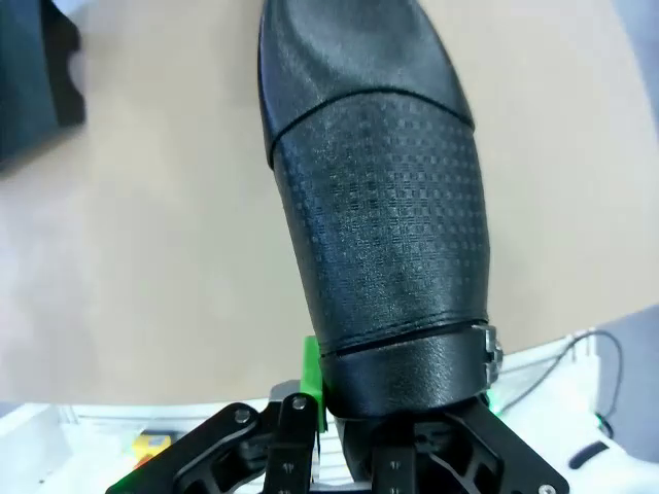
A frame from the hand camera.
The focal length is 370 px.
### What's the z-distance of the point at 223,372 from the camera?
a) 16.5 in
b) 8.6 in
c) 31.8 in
a

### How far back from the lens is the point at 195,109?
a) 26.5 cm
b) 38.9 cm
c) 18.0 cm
b

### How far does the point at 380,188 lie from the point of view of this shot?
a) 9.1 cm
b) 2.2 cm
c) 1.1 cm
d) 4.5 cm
a

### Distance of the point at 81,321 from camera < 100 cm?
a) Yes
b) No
a

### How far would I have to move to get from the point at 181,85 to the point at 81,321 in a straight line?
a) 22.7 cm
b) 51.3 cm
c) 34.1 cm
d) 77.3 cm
c

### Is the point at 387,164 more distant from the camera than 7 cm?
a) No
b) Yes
b

